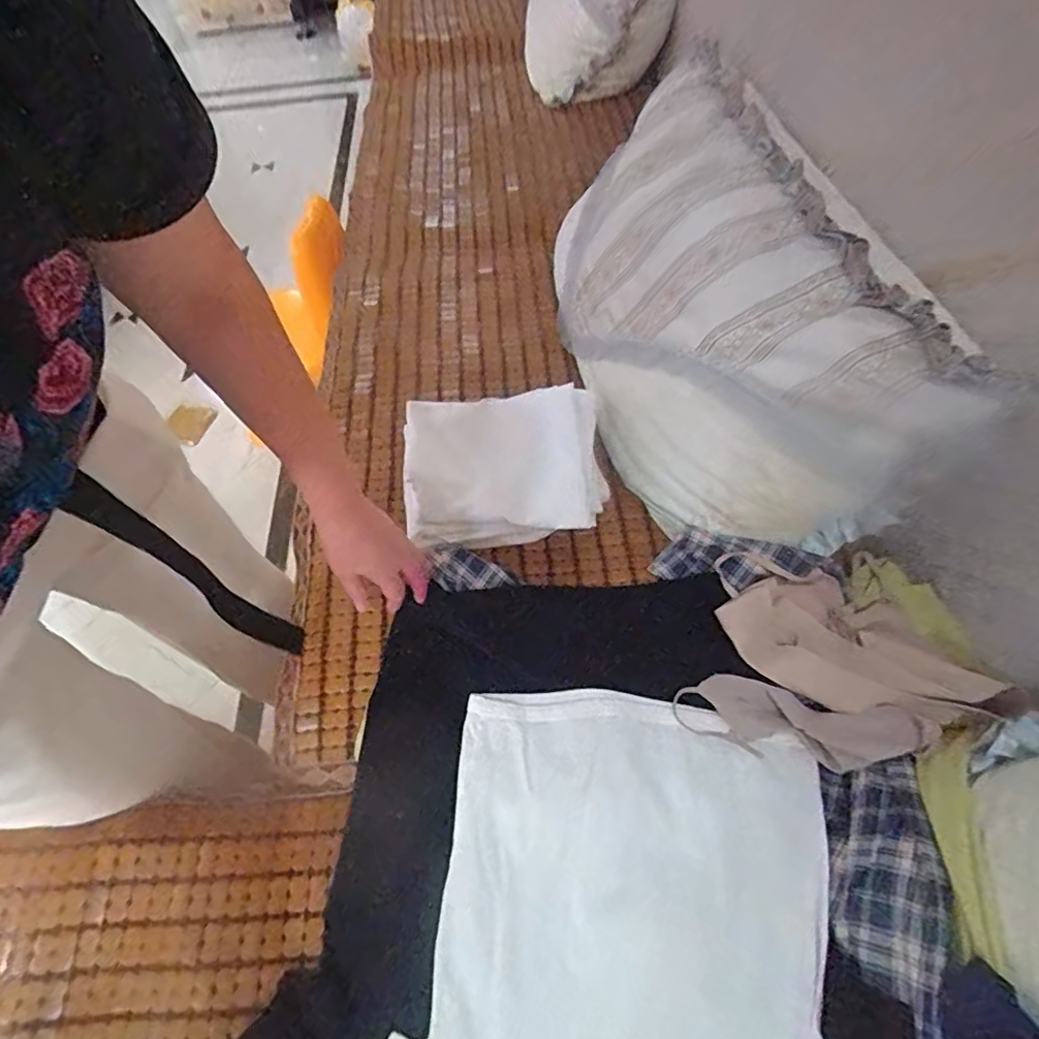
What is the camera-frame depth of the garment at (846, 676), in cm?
59.6
